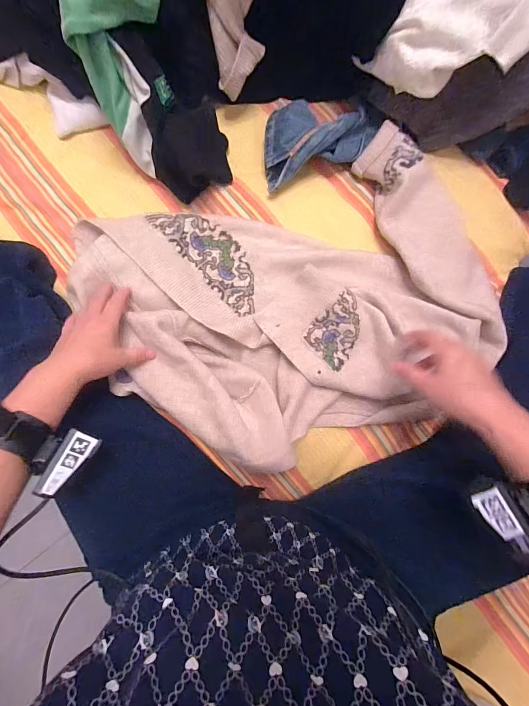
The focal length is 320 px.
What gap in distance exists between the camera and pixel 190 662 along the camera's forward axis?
195mm

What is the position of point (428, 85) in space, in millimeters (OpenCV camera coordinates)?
(218, -354, 428)

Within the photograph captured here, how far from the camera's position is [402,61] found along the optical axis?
0.418m

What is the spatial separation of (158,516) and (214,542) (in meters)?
0.110

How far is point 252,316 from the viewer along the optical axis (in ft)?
1.520

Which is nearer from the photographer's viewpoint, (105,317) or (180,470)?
(105,317)

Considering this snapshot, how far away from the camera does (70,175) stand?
1.724ft

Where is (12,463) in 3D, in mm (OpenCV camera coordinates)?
(-235, 103, 301)

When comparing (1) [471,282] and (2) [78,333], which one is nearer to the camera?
(2) [78,333]

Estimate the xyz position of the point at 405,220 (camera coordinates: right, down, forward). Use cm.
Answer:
(21.5, -20.1, 49.1)

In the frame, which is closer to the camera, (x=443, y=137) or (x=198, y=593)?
(x=198, y=593)

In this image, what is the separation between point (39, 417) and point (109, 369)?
90mm

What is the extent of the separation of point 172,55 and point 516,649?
94.1 cm

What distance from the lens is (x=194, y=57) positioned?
1.579 feet

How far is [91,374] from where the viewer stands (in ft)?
1.212

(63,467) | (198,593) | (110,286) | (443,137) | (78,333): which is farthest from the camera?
(443,137)

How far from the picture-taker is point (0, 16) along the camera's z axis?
1.548 feet

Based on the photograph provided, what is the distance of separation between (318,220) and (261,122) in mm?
202

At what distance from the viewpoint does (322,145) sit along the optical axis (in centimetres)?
48.0

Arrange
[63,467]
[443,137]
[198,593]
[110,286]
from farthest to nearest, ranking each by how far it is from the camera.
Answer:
1. [443,137]
2. [110,286]
3. [63,467]
4. [198,593]

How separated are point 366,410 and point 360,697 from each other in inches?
13.09

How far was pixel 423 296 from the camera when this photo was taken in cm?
48.1

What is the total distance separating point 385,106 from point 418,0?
111 millimetres
